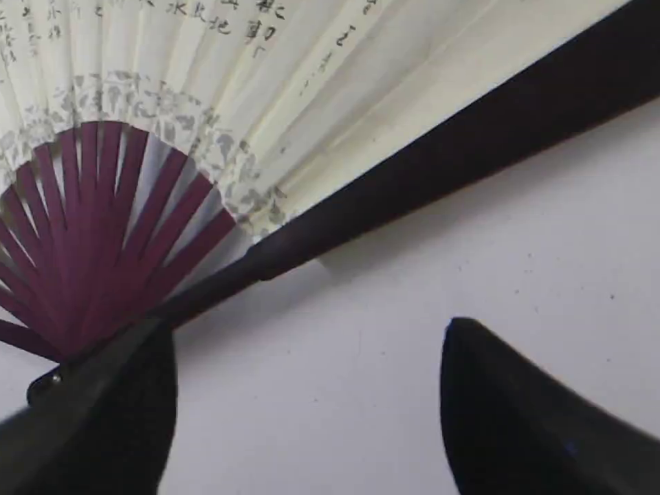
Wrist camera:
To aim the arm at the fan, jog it 128 millimetres to the left and 20 millimetres up.
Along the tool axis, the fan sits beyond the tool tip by 192 millimetres.
